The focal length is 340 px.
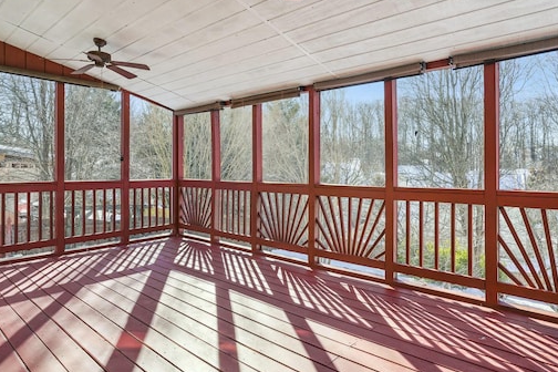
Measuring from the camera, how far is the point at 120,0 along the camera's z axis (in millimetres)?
2874

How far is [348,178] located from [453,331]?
4.07m

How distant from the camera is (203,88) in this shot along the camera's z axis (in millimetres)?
4778

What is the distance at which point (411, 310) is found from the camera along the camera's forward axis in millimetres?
3023

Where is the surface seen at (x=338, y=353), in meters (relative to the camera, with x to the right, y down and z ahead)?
(0.39, 1.10, 2.32)

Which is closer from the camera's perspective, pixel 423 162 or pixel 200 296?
pixel 200 296

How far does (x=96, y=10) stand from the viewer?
3088 mm

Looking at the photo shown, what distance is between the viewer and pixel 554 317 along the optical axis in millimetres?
2790

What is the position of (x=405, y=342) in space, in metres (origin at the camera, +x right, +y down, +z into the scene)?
(0.89, 1.10, 2.47)

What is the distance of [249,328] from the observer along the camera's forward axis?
267cm

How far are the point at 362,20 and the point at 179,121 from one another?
4.13 m

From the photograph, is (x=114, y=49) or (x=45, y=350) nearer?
(x=45, y=350)

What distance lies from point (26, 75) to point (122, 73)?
6.09 feet

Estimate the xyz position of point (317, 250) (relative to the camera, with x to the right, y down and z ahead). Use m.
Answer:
(0.47, 0.79, 4.29)

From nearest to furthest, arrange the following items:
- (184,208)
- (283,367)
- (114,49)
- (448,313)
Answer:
(283,367), (448,313), (114,49), (184,208)

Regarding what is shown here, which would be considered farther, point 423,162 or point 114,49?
point 423,162

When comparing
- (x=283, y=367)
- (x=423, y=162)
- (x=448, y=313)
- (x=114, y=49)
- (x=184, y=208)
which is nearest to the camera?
(x=283, y=367)

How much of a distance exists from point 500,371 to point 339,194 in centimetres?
228

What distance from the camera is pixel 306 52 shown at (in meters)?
3.37

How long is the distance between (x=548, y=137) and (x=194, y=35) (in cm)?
405

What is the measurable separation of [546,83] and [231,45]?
357 cm

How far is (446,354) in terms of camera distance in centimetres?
231

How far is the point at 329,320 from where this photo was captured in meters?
2.81
